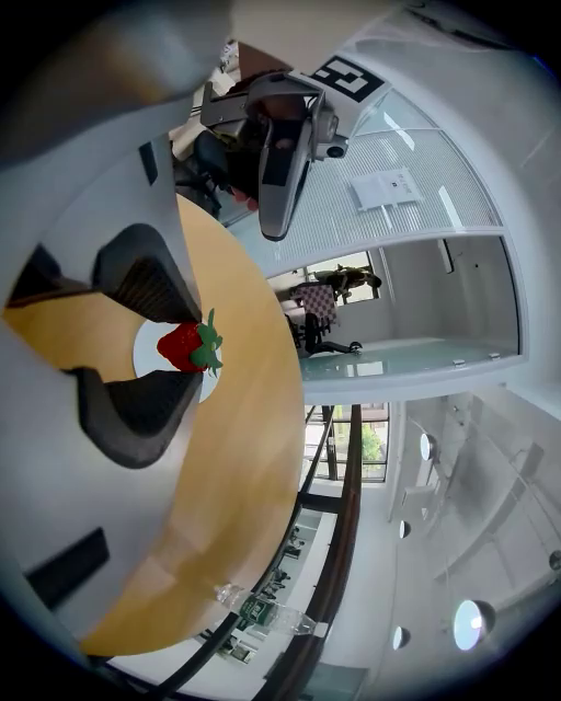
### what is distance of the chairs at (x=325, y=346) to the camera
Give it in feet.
7.3 feet.

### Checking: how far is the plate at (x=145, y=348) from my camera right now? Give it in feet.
0.6 feet.

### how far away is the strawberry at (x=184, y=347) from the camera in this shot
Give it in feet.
0.3 feet.

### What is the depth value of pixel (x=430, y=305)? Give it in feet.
9.4 feet.

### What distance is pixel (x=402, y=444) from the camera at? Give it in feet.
11.6 feet.

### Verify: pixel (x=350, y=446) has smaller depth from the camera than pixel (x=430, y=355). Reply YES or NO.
YES.

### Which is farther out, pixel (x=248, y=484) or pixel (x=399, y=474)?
Pixel (x=399, y=474).

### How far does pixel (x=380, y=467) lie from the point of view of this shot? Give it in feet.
14.2 feet.

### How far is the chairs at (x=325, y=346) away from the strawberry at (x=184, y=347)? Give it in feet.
7.3 feet.

